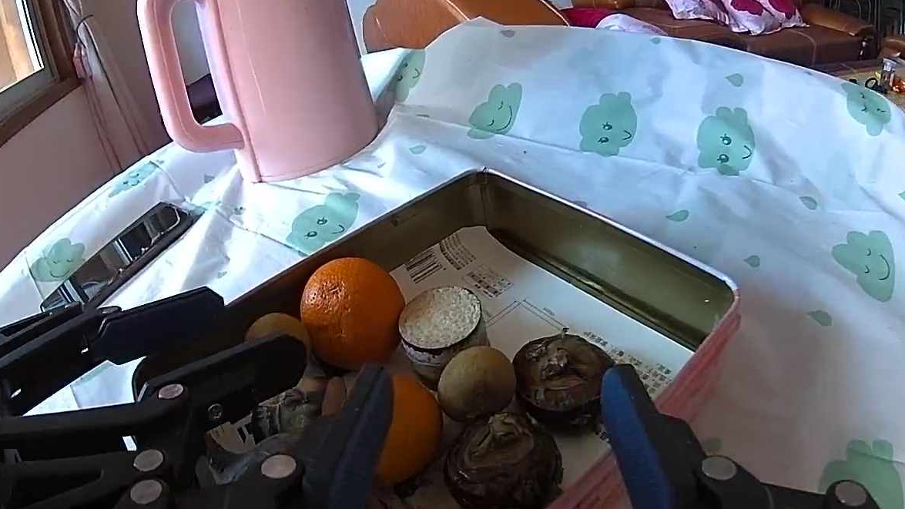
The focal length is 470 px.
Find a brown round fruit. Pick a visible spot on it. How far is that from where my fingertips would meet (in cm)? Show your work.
Where the fingertips would meet: pixel (498, 382), depth ≈ 12.9 cm
Brown round fruit: pixel (476, 382), depth ≈ 15.7 cm
Ahead = object depth − fingertip depth = 15.7 − 12.9 = 2.8 cm
Right of the fingertips ≈ -0.7 cm
Down from the fingertips ≈ 0.8 cm
Total distance = √(ahead² + right² + down²) = √(2.8² + (-0.7)² + 0.8²) = 3.0 cm
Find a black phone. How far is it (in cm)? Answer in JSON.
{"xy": [128, 246], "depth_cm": 30.7}
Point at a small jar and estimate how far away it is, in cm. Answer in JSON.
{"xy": [443, 327], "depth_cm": 17.7}
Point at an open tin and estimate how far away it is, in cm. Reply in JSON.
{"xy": [605, 252], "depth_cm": 20.6}
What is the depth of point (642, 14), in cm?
201.3
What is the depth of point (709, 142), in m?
0.308
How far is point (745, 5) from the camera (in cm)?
210.0
